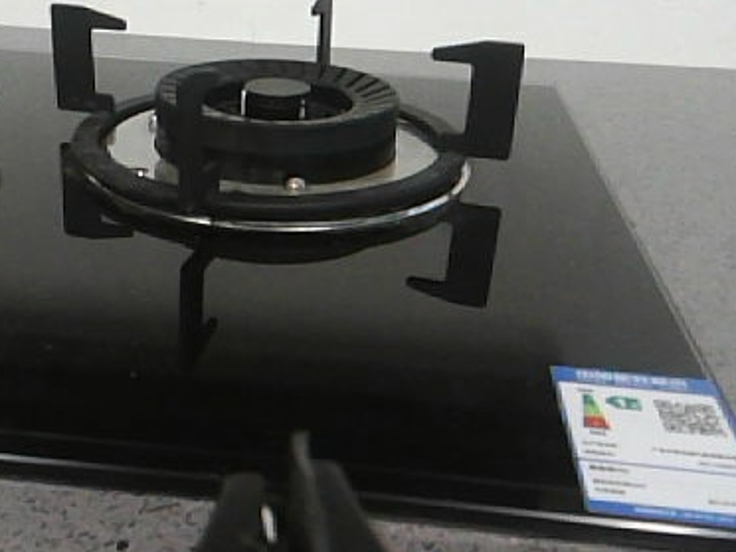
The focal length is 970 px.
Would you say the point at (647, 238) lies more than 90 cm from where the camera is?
No.

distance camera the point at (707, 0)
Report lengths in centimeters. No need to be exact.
69 cm.

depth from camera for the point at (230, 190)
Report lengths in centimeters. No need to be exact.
38 cm.

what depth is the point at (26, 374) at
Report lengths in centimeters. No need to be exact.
27 cm.

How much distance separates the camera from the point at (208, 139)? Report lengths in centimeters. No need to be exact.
39 cm.

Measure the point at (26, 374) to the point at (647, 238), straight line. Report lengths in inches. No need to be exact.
10 in.

